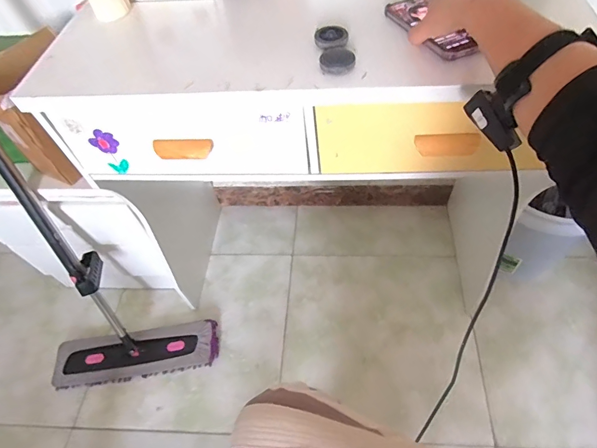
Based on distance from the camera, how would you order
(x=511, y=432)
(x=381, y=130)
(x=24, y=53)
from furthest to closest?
(x=511, y=432), (x=24, y=53), (x=381, y=130)

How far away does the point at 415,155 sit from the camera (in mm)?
561

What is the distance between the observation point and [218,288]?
1.109m

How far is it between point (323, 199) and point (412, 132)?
69.6 centimetres

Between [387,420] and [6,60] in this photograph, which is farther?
[387,420]

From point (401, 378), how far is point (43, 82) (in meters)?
0.903

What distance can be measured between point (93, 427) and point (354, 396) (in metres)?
0.626

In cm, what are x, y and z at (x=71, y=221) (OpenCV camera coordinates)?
(-48.9, -0.4, 85.8)

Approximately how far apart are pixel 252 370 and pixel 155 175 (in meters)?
0.549

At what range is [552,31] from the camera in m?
0.346

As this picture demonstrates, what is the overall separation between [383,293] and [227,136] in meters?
0.705

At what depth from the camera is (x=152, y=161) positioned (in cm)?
62.3

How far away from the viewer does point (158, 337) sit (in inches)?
39.52

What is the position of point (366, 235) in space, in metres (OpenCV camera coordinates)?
(0.214, 0.037, 1.190)

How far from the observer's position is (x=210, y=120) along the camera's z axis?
558mm

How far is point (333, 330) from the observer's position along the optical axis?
1026mm

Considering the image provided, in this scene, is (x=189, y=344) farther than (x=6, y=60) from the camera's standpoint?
Yes

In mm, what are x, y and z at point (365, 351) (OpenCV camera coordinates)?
(177, 333, 979)

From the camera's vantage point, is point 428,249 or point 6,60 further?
point 428,249

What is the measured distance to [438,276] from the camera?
1.045 meters

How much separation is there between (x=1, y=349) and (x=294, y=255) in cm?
83.1

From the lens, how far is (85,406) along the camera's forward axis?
0.950m

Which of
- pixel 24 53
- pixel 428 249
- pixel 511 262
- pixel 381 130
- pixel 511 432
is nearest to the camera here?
pixel 381 130
